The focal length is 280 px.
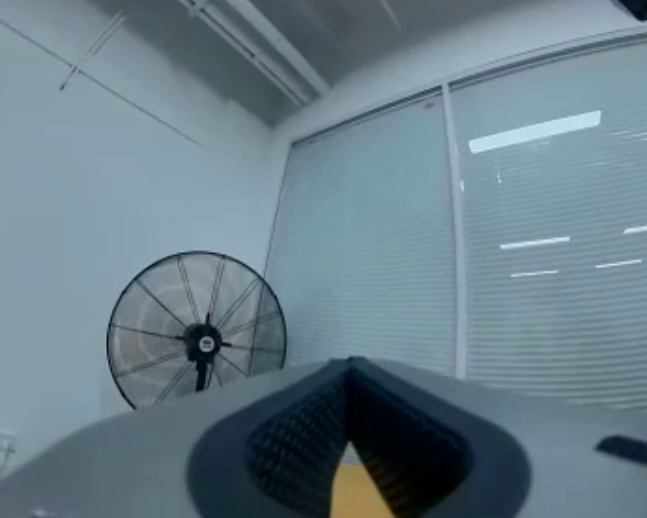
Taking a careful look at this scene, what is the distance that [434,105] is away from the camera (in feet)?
3.81

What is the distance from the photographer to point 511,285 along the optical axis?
0.81m

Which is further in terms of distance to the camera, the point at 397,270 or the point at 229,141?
the point at 229,141

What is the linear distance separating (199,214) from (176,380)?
84.1 centimetres

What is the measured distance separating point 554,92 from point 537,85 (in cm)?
8.5

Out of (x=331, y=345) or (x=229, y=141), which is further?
(x=229, y=141)

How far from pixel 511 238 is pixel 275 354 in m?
1.04

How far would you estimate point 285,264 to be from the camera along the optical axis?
4.868 feet

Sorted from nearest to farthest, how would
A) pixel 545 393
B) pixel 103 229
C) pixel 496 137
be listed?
pixel 545 393, pixel 496 137, pixel 103 229

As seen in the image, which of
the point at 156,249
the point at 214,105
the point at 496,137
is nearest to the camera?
the point at 496,137

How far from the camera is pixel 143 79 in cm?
121.4

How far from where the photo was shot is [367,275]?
1164mm

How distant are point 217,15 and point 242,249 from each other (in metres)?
1.32

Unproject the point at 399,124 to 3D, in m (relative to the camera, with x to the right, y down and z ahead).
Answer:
(0.372, -0.666, 1.264)

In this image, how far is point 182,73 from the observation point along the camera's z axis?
1.40m

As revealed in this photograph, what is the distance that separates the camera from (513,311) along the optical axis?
2.604 feet

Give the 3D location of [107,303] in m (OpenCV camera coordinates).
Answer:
(-0.943, 0.213, 1.087)

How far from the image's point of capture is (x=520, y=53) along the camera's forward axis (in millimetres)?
896

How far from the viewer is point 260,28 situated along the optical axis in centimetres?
123.6

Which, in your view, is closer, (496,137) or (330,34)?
(496,137)

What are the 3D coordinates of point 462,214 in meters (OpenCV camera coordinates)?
(0.521, -0.162, 0.972)

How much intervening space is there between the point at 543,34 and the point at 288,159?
61.80 inches

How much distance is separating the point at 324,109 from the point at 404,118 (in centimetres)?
60.5
